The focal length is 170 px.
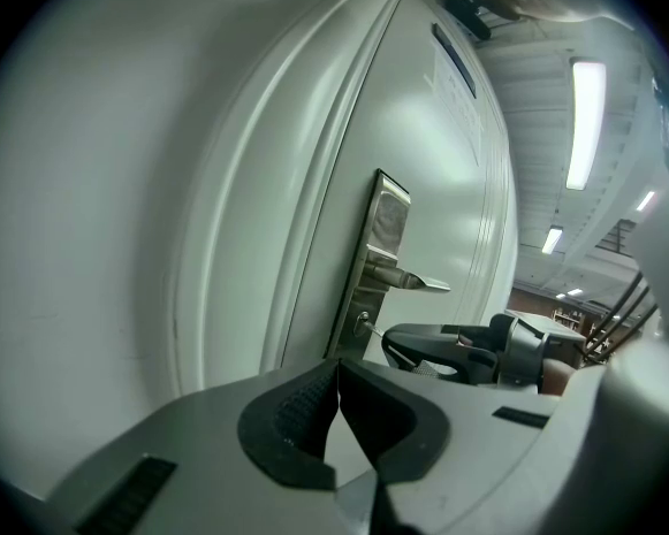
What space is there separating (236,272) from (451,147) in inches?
18.56

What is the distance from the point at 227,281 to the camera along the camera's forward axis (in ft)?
0.406

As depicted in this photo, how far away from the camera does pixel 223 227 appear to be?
0.113 m

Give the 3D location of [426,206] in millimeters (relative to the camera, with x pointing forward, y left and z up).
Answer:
(279, -162, 109)

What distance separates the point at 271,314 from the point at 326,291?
2.69 inches

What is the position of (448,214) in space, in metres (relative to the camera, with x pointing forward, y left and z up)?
(0.333, -0.247, 0.117)

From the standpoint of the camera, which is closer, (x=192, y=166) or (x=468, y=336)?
(x=192, y=166)

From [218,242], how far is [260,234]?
3.5cm

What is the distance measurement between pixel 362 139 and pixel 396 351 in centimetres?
24.5

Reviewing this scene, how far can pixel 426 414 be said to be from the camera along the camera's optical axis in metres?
0.045

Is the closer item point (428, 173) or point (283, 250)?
point (283, 250)

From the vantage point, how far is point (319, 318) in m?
0.203

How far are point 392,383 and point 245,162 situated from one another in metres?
0.166

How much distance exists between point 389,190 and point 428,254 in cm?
16.8

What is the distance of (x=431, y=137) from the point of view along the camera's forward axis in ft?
0.843

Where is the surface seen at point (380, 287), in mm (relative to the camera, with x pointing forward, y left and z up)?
(228, -62, -26)

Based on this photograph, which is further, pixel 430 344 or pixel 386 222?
pixel 386 222

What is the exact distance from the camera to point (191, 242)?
9.9 cm

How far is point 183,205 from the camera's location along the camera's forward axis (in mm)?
95

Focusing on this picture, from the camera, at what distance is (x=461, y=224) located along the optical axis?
385mm

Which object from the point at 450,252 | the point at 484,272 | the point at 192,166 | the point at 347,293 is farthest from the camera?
the point at 484,272

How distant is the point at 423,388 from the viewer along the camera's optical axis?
0.062 meters

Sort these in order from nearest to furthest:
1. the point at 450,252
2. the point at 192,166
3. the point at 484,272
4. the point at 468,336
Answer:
the point at 192,166 < the point at 468,336 < the point at 450,252 < the point at 484,272
